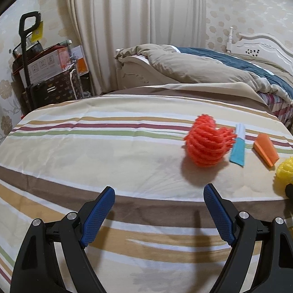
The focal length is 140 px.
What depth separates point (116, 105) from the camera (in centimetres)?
27.7

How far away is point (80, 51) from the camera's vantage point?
3.683 feet

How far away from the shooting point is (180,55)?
0.533m

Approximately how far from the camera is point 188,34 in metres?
1.592

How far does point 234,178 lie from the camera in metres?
0.140

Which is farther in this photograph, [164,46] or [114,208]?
[164,46]

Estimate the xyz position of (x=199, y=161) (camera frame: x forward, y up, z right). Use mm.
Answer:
(140, -15, 56)

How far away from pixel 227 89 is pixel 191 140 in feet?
0.781

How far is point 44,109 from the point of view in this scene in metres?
0.309

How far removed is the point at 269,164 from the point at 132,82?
1.233 meters

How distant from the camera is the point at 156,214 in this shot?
0.395ft

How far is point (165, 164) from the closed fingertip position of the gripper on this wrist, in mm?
41

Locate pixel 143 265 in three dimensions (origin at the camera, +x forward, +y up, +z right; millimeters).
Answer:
(85, -100, -6)

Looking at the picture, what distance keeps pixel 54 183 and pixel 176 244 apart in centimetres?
16.0

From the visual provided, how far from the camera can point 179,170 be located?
156mm

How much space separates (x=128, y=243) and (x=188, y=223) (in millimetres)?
59

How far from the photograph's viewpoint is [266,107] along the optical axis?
0.264 metres

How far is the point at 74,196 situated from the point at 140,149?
0.104m

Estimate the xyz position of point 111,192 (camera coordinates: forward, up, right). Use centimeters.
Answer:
(11.1, -3.8, -3.1)

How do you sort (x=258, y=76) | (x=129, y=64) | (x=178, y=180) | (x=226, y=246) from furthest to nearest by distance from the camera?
(x=129, y=64)
(x=258, y=76)
(x=178, y=180)
(x=226, y=246)

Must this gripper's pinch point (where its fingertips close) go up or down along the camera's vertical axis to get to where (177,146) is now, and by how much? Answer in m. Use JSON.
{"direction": "up", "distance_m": 0.039}

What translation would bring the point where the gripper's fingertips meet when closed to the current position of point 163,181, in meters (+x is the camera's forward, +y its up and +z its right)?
(0.018, 0.001, 0.008)

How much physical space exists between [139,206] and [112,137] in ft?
0.377

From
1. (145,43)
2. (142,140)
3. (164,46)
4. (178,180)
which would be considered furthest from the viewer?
(145,43)

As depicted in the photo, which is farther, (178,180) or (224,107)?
(224,107)

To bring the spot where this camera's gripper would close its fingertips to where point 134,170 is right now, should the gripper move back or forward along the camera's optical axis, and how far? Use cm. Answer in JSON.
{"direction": "forward", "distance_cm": 3.1}
